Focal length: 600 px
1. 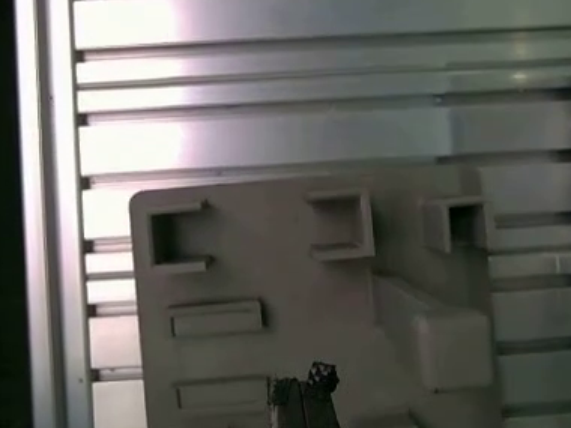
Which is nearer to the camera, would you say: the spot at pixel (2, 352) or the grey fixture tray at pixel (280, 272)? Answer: grey fixture tray at pixel (280, 272)
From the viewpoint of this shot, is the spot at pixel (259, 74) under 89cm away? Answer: yes
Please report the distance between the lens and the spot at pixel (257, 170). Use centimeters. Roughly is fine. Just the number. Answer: 37
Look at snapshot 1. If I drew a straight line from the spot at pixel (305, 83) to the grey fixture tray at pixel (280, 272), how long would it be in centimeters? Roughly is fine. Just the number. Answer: 12
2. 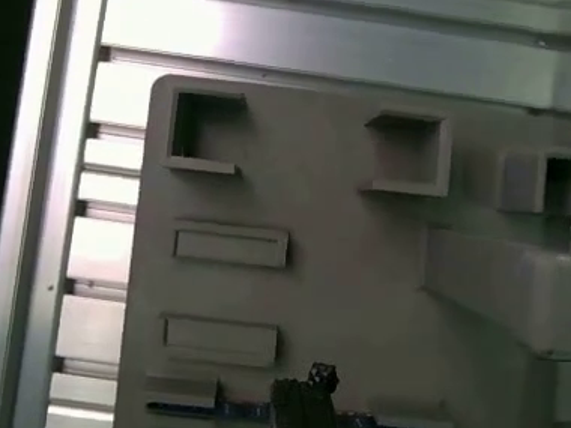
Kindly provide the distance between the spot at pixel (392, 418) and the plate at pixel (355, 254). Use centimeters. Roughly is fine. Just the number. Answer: 8
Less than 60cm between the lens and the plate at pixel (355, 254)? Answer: yes
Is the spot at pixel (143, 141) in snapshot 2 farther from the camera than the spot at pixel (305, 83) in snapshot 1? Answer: no
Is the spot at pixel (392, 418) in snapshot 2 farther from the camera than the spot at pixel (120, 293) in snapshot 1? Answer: no
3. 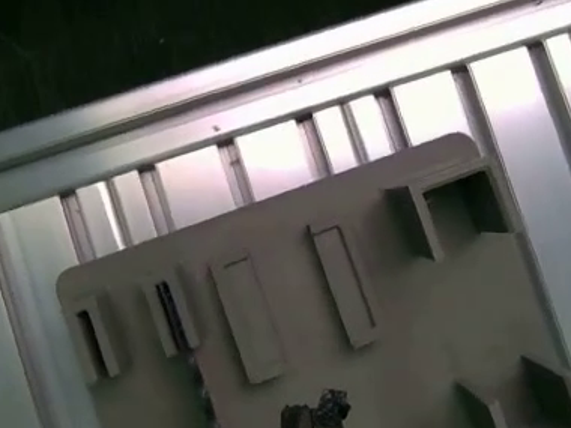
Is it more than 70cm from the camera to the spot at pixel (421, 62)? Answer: no
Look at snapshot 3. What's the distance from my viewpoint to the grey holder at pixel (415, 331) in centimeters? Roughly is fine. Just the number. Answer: 28
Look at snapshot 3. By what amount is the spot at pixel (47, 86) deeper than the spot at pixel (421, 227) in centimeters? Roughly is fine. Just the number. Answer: 81
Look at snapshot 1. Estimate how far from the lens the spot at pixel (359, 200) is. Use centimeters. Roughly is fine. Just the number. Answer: 33
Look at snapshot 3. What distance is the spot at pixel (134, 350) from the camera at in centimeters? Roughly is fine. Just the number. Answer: 28
